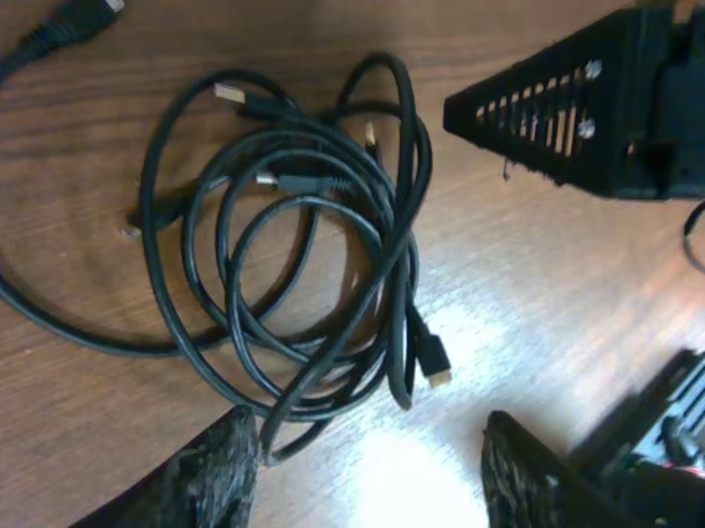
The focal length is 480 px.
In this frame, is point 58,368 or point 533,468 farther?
point 58,368

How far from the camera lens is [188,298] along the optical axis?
230mm

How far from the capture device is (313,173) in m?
0.26

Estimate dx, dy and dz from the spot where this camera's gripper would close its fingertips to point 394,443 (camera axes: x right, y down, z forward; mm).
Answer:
(21, 75, 192)

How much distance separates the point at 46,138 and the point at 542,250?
0.32m

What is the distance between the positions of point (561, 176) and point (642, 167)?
0.094ft

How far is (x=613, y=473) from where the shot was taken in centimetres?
36.5

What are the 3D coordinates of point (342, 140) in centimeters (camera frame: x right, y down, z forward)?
(-0.5, -6.5, 25.1)

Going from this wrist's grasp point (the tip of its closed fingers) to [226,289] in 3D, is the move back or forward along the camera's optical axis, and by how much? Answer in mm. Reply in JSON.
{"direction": "forward", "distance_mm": 128}

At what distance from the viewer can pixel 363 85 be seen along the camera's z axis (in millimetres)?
284

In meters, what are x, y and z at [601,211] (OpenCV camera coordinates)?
(0.220, -0.046, 0.408)

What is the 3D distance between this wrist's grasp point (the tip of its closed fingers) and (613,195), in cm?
13.4

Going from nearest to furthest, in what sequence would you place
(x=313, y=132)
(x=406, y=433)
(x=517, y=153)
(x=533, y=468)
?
(x=533, y=468)
(x=517, y=153)
(x=313, y=132)
(x=406, y=433)

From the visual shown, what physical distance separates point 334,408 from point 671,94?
20.2 centimetres

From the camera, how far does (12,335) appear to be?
19.5 cm

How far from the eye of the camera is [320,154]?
24.8 cm

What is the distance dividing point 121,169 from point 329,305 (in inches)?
4.81

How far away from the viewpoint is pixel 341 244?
273 mm

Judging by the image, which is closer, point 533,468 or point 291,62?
point 533,468

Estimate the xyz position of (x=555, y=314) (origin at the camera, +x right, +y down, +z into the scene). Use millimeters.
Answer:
(162, 40, 370)

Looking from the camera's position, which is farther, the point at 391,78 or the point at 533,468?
the point at 391,78

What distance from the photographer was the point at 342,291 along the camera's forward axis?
0.27 metres

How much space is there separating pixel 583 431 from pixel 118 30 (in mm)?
420

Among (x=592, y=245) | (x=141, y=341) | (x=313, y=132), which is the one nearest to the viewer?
(x=141, y=341)

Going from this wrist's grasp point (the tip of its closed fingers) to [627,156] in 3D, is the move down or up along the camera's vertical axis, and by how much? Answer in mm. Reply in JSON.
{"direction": "up", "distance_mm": 74}

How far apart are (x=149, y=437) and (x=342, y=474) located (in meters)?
0.11

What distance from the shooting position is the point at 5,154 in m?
0.20
